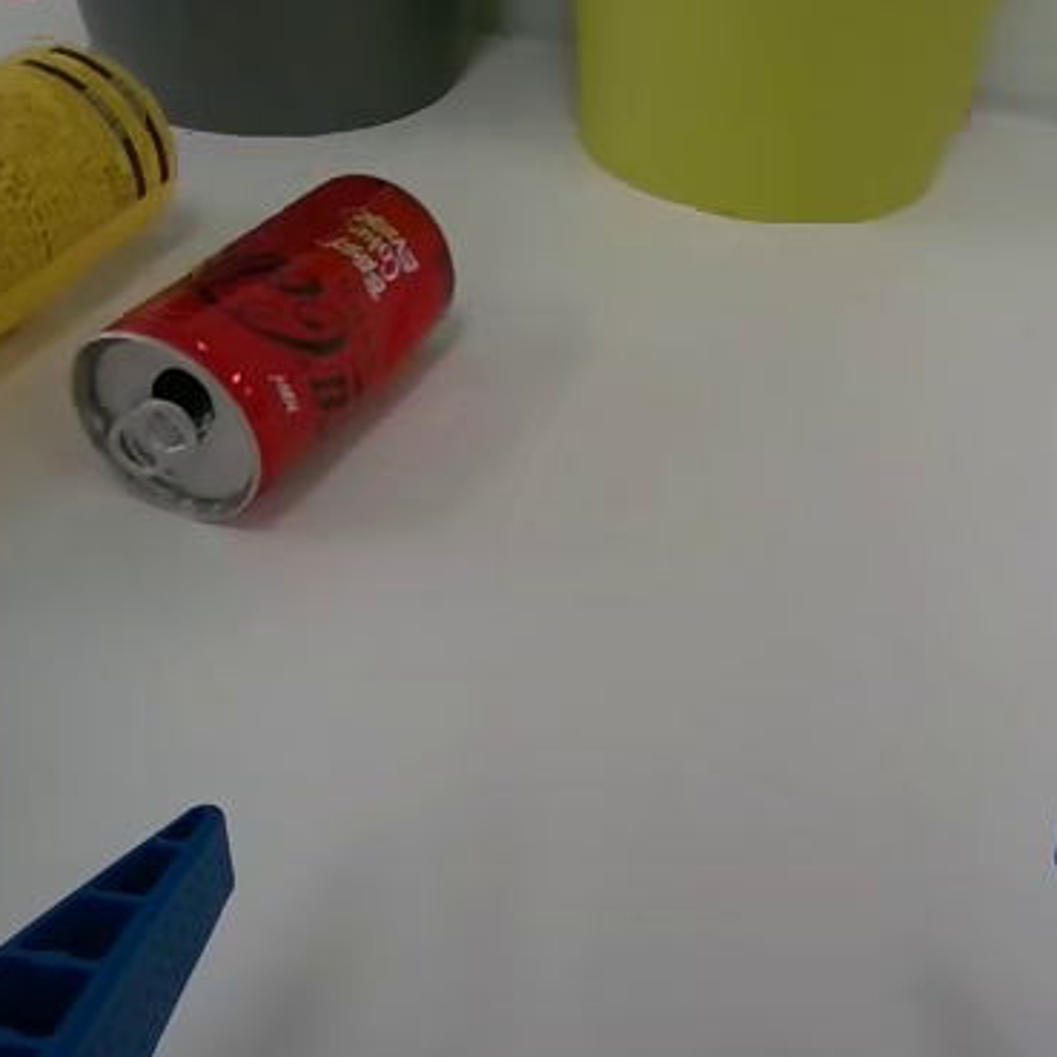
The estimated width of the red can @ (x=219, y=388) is 5cm.
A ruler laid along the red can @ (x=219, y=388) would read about 11cm.
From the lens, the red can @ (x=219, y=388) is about 25cm away.
